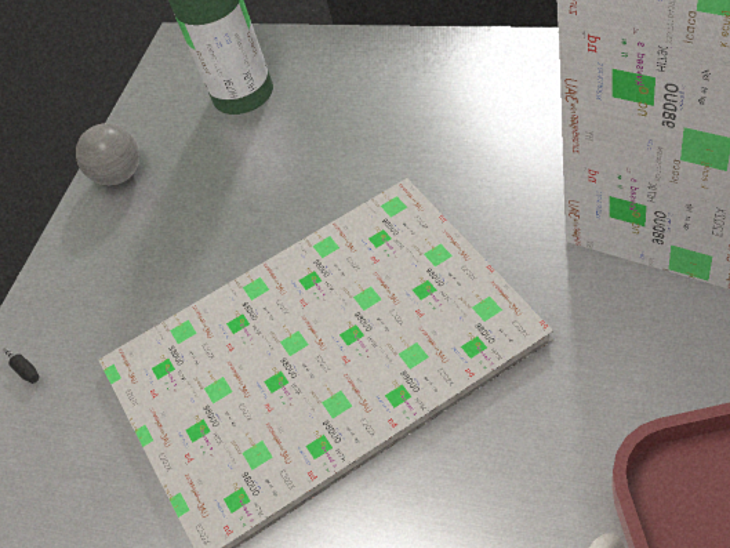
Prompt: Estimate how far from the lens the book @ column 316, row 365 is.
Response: 527 mm

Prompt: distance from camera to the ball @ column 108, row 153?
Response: 633 mm

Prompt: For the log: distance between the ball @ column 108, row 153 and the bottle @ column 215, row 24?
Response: 114 mm

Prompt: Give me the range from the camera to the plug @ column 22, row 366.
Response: 568 mm

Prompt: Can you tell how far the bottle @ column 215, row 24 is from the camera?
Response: 623 mm

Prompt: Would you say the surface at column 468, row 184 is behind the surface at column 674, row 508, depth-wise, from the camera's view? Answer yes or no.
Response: Yes

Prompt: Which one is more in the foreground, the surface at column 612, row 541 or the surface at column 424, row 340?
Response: The surface at column 612, row 541

